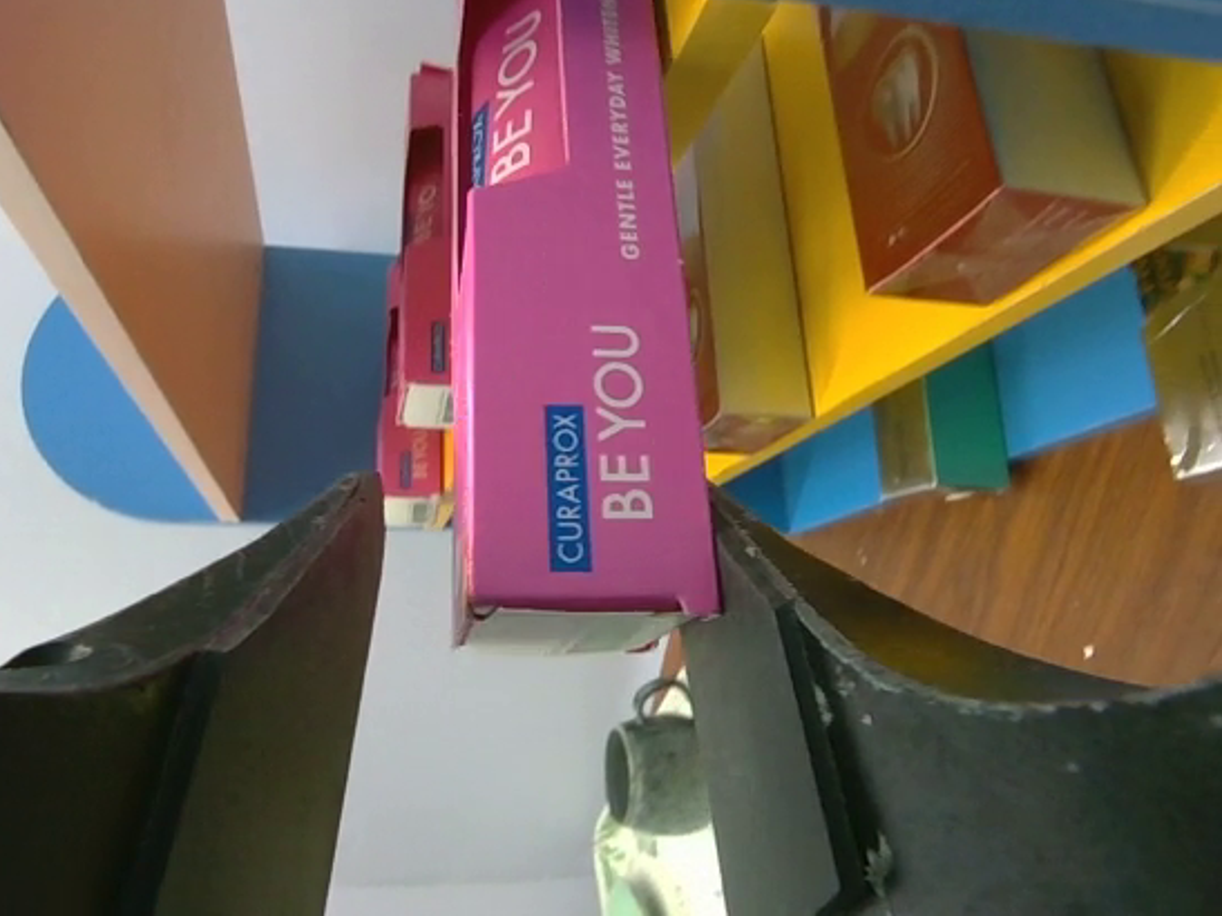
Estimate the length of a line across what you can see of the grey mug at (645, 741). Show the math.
True size ≈ 11.5 cm
Edges: (636, 690), (664, 835)
Apparent size = √((664 - 636)² + (835 - 690)²) = 148 px
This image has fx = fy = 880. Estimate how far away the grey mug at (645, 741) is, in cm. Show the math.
Depth = focal length · true size / apparent size = 880 · 11.5 / 148 = 68.4 cm
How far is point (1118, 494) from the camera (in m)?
0.377
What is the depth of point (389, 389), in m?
0.508
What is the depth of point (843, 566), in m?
0.587
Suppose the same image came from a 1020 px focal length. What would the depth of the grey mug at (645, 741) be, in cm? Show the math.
Depth = focal length · true size / apparent size = 1020 · 11.5 / 148 = 79.3 cm
